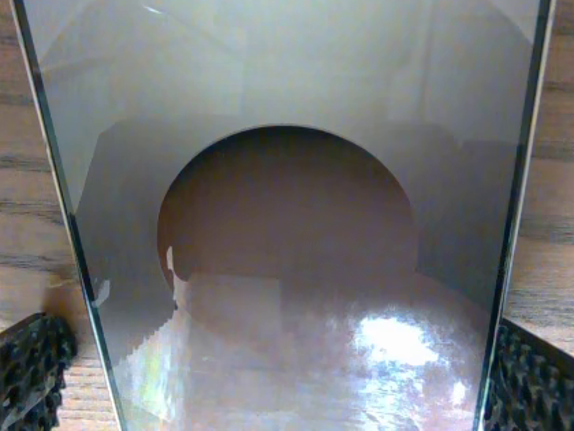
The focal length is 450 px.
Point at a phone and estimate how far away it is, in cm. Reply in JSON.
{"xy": [286, 81], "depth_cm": 6.9}
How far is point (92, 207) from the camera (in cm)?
7.8
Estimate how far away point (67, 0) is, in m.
0.07
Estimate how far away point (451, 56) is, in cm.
6.7
